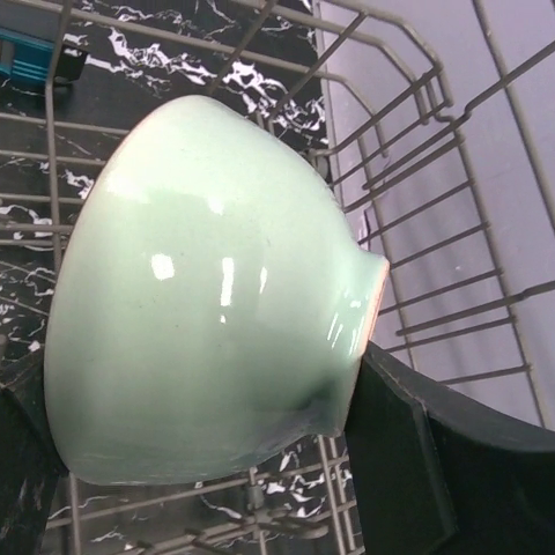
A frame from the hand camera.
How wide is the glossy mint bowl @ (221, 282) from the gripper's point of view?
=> Approximately 2.7 inches.
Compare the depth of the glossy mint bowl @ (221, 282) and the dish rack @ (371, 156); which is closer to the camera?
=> The glossy mint bowl.
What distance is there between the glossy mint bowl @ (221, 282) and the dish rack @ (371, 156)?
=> Approximately 15.2 inches.
